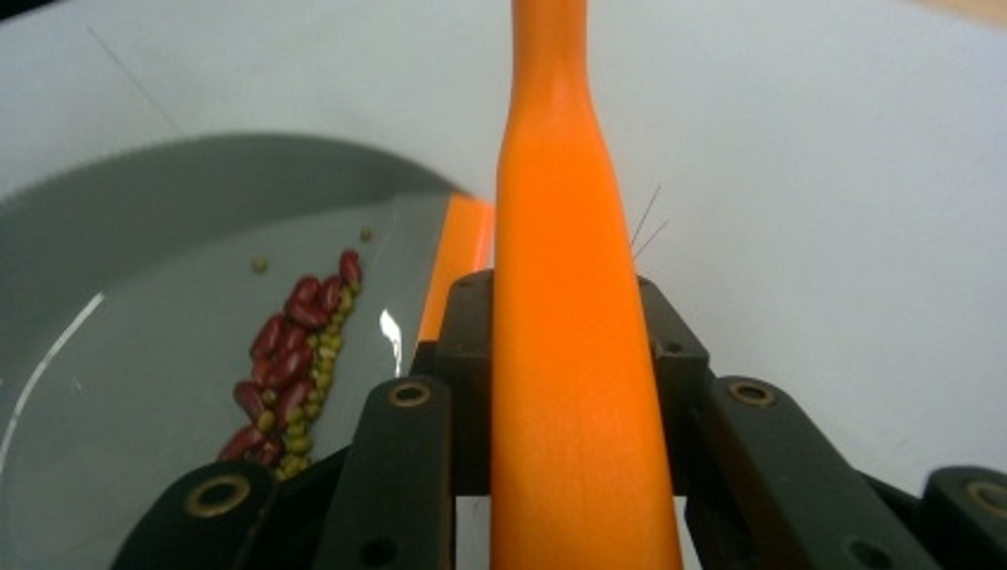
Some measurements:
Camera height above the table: 14.4 cm
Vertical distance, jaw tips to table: 4.7 cm
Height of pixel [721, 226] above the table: 0.0 cm
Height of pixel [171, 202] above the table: 2.2 cm
